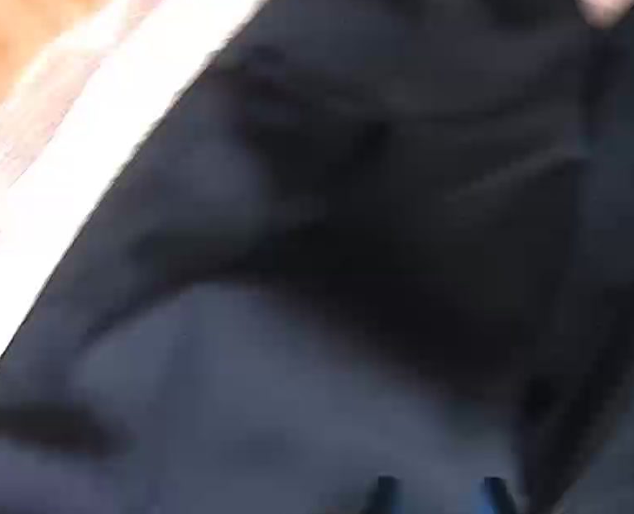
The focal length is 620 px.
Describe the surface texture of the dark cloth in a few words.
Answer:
Creased, with soft folds
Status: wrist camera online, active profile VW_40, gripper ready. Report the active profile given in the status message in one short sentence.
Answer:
The active profile is VW_40.
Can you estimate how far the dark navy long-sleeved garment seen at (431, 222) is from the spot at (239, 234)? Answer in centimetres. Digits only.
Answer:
9.4
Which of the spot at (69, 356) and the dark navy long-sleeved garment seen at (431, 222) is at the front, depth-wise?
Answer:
dark navy long-sleeved garment seen at (431, 222)
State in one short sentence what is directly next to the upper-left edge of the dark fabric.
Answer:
A bright white strip is next to the upper-left edge of the dark fabric.
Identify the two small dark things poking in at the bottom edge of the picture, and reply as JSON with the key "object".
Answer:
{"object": "gripper fingertips"}
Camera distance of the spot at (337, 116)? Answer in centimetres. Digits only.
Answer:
31.5
